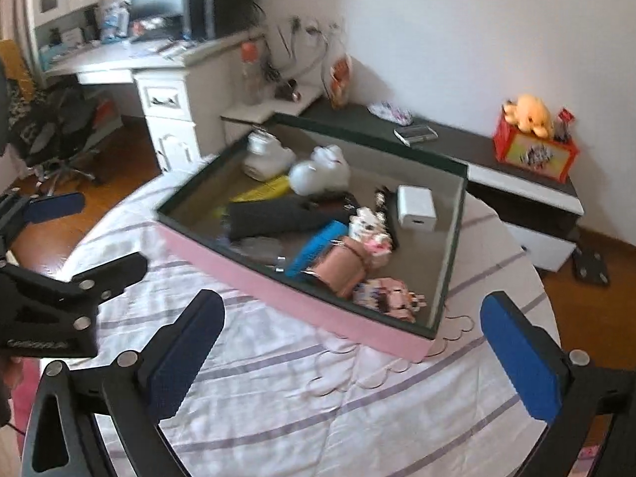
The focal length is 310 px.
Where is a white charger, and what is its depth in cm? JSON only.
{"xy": [415, 201], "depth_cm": 35.0}
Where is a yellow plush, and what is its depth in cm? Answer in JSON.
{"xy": [529, 113], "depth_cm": 95.1}
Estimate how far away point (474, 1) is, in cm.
91.3
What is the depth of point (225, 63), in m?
1.032
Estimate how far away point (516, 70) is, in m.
1.027
